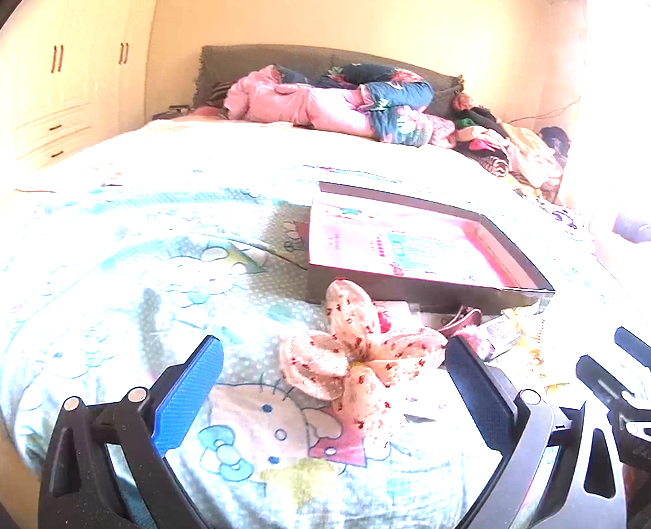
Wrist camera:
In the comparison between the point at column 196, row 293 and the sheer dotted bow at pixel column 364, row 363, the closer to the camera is the sheer dotted bow at pixel column 364, row 363.
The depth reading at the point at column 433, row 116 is 160 cm.
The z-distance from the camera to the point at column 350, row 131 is 119 cm.
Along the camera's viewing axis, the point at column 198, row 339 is 18 cm out.
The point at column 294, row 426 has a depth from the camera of 15 cm.
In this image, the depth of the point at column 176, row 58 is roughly 169 cm.
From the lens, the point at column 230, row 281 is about 24 cm away.
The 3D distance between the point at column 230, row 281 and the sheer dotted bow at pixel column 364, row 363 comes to 14 cm.
